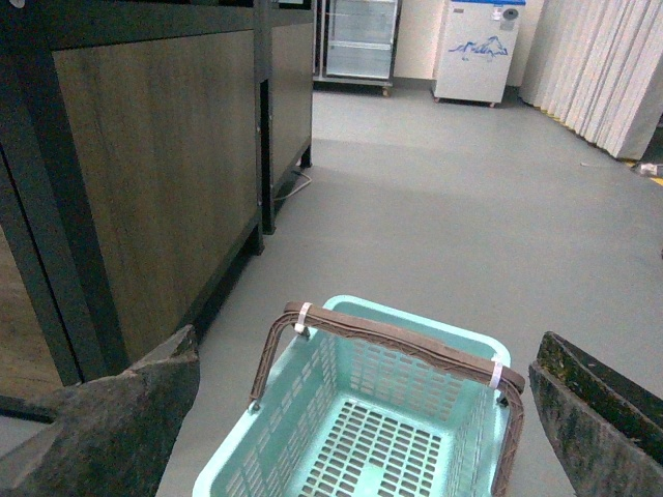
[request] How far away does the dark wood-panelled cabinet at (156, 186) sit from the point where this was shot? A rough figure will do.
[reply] 58 cm
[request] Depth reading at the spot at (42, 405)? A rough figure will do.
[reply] 7 cm
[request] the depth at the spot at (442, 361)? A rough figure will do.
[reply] 41 cm
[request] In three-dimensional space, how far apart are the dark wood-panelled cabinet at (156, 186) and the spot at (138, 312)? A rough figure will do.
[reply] 18 cm
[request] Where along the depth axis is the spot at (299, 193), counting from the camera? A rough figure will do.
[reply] 152 cm
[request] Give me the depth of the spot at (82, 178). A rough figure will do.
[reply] 43 cm
